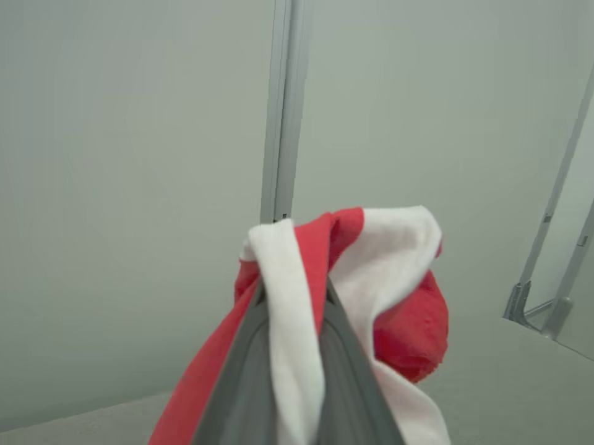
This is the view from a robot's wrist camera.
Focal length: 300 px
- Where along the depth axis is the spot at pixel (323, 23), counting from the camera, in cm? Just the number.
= 54.5
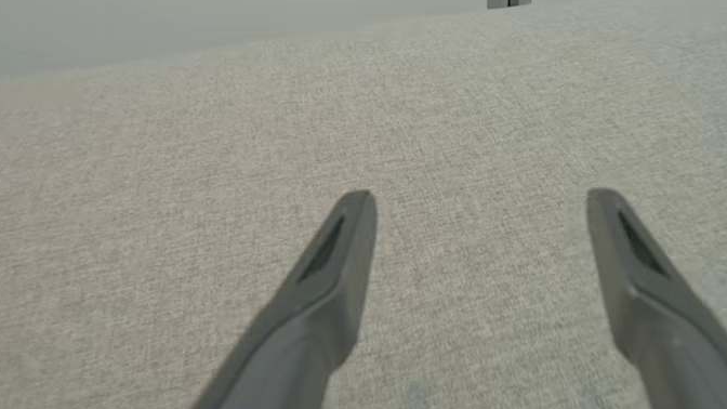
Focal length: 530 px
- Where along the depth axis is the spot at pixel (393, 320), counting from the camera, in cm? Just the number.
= 16.6
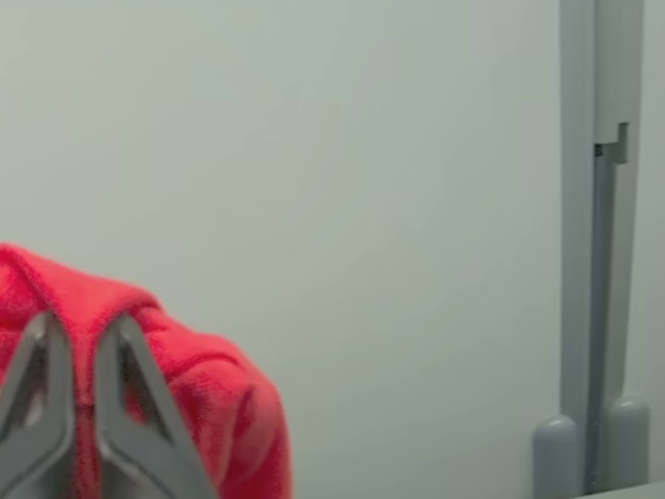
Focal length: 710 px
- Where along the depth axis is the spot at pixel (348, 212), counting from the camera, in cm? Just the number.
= 61.8
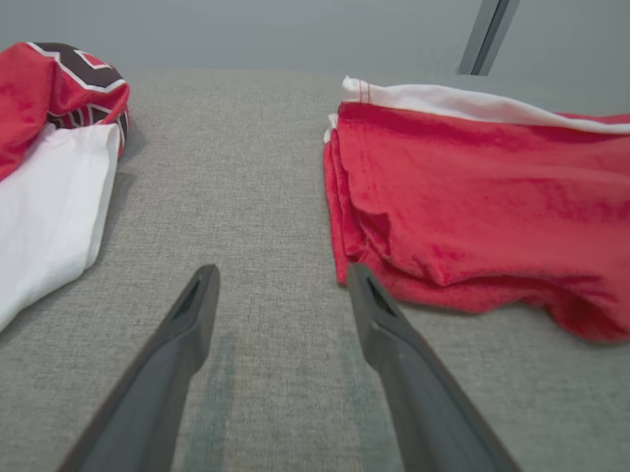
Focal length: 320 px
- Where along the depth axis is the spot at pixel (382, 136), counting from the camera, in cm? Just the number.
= 20.5
